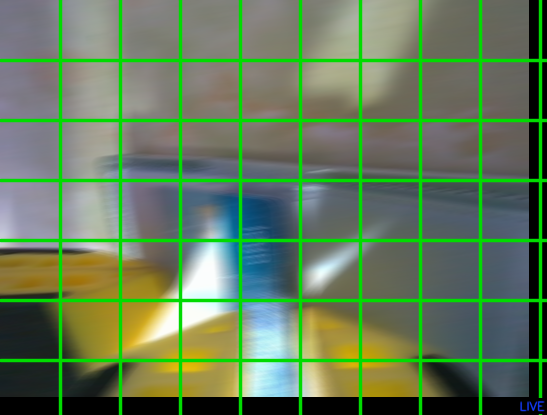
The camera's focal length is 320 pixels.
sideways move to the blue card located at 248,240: Left: 0.3 in.
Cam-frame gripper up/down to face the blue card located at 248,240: Up.
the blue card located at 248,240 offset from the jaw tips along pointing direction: 0.5 in.
